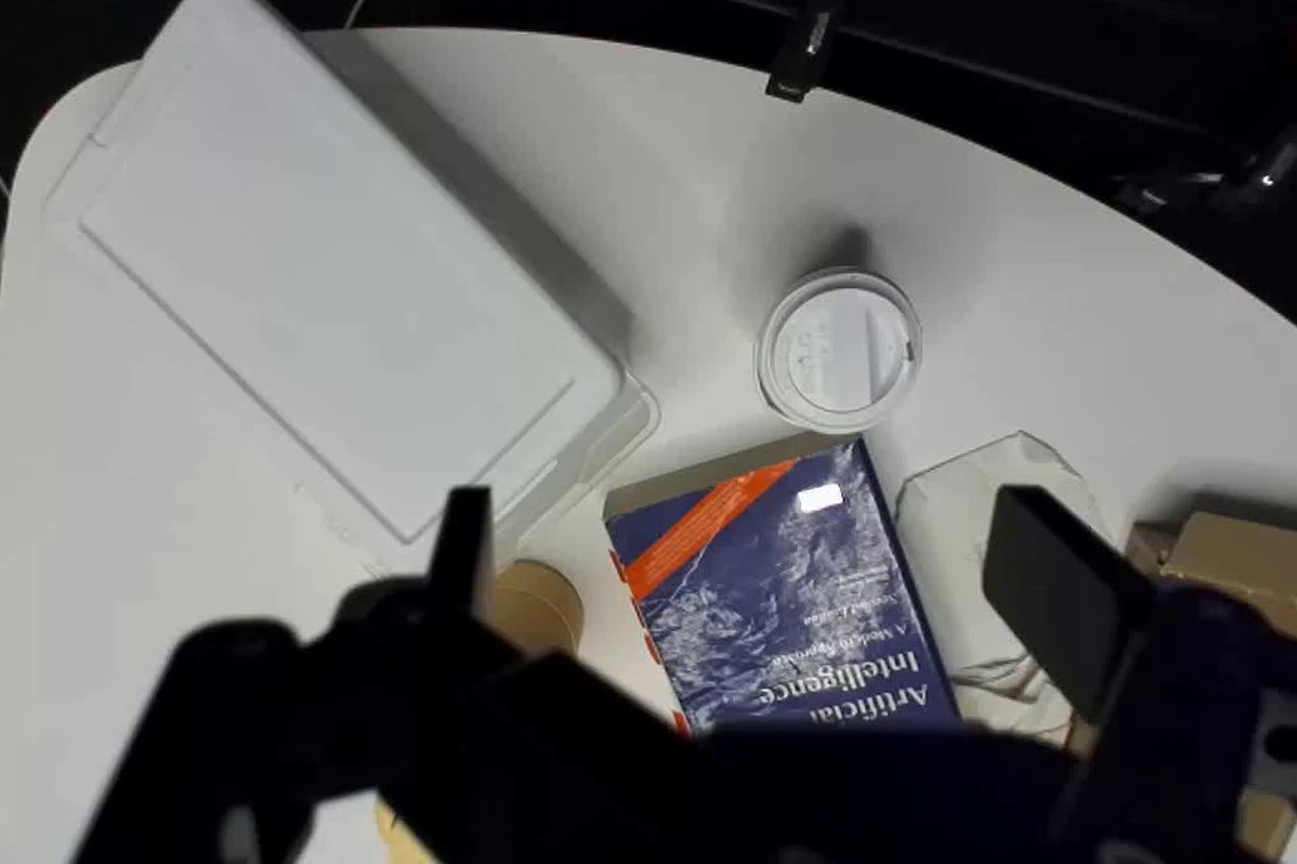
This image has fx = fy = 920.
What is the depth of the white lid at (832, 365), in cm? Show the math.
Actual size ≈ 9.3 cm
Edge pixels: (803, 425), (878, 275)
Size in the image = √((878 − 803)² + (425 − 275)²) = 168 px
Depth = focal length × actual size / size in the image = 920 × 9.3 / 168 = 50.9 cm
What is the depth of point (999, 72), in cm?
54.9
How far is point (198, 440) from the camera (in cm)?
72.3
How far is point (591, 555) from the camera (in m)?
0.714
